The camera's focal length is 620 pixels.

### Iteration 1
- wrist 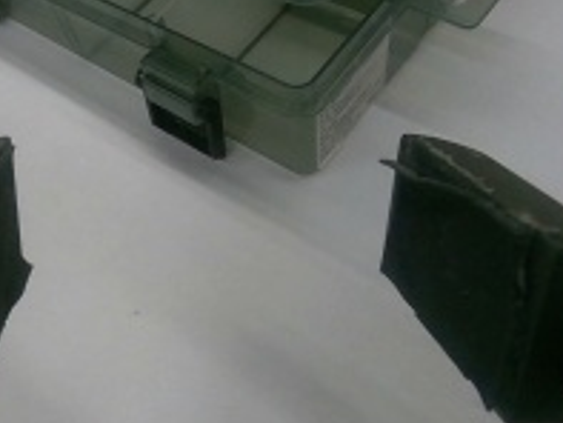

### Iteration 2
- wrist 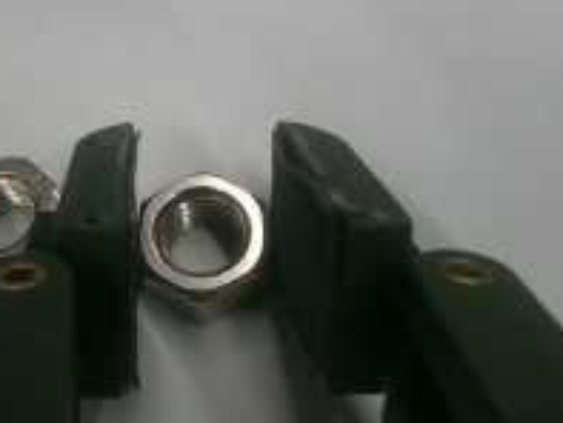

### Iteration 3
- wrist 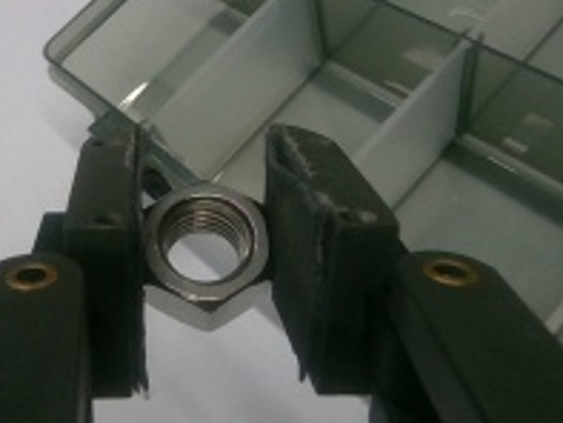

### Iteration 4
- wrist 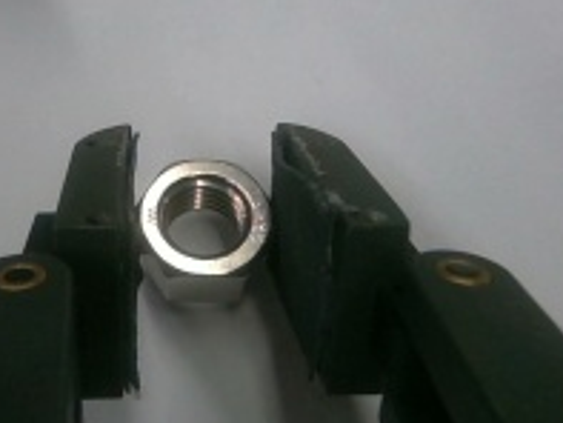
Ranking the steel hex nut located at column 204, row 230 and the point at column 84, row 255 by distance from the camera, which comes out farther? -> I think the steel hex nut located at column 204, row 230.
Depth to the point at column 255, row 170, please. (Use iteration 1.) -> 7.4 in, roughly.
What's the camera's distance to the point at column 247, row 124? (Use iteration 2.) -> Roughly 4.8 in.
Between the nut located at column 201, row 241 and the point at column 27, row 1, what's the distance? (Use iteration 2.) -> About 3.1 in apart.
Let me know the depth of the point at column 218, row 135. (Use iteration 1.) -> Close to 7.0 in.
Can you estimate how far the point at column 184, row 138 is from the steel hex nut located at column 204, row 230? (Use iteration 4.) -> roughly 1.2 in
